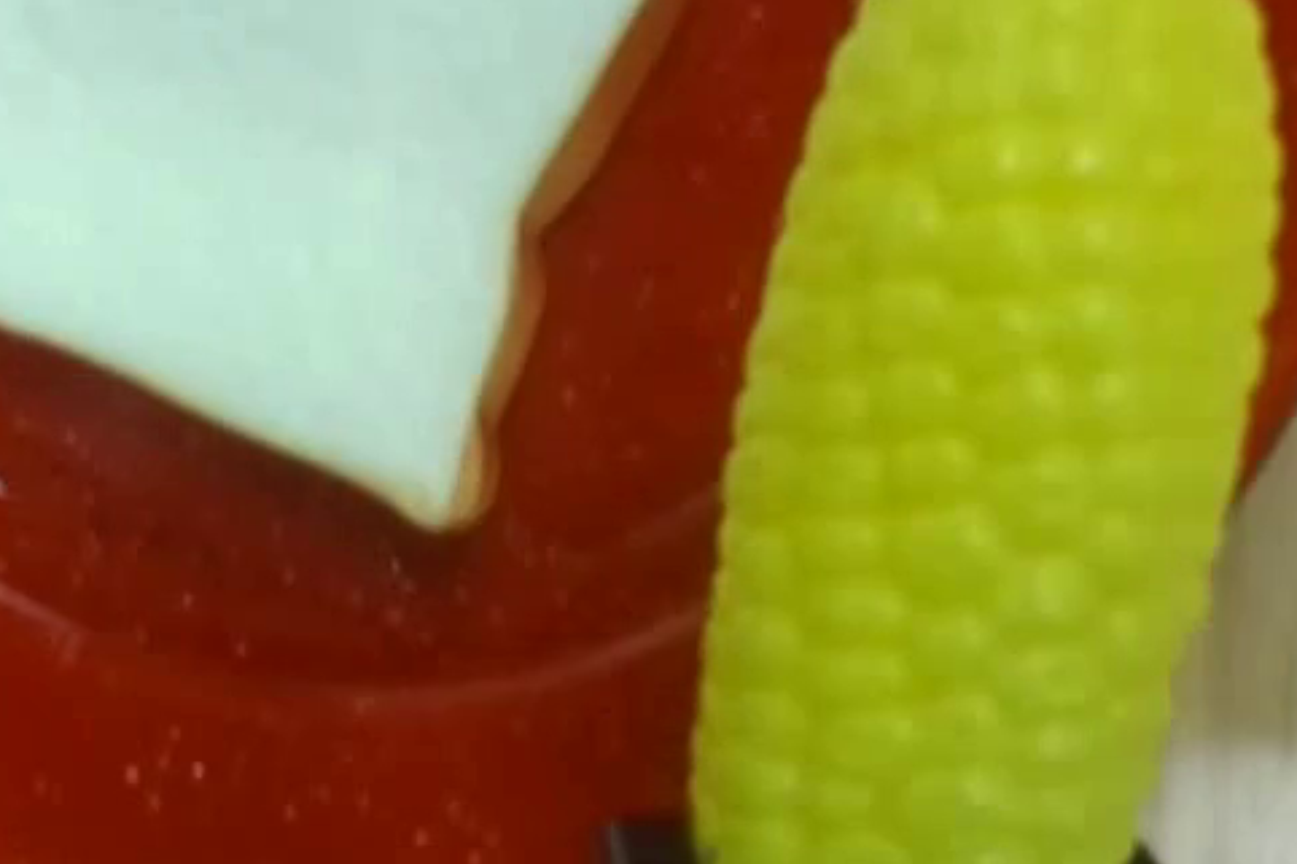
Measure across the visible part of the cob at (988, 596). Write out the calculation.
Actual size ~ 3.4 cm
Opposite edges: (721, 533), (1184, 643)
Apparent size = sqrt((1184 - 721)**2 + (643 - 533)**2) = 476 px
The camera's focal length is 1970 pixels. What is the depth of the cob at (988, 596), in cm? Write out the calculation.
Depth = focal length * actual size / apparent size = 1970 * 3.4 / 476 = 14.1 cm
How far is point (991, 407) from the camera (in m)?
0.13
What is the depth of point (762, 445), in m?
0.14
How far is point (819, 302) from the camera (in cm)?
13.6
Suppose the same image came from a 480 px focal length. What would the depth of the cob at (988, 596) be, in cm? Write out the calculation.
Depth = focal length * actual size / apparent size = 480 * 3.4 / 476 = 3.4 cm
